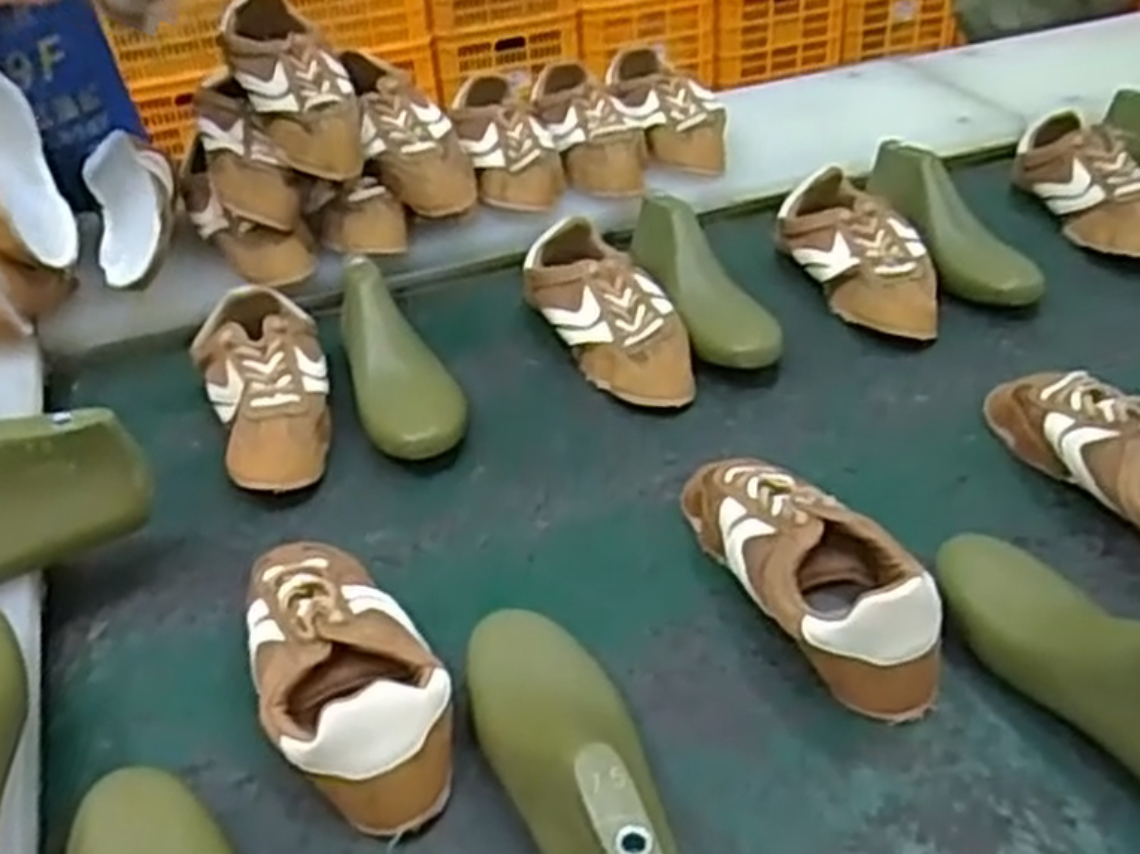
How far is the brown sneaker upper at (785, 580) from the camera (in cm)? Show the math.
Edges: (712, 461), (931, 707)
Physical span ≈ 20.5 cm
Span in the image = √((931 − 712)² + (707 − 461)²) = 329 px
Focal length ≈ 1170 px
Depth = focal length × physical span ÷ span in the image = 1170 × 20.5 ÷ 329 = 72.9 cm
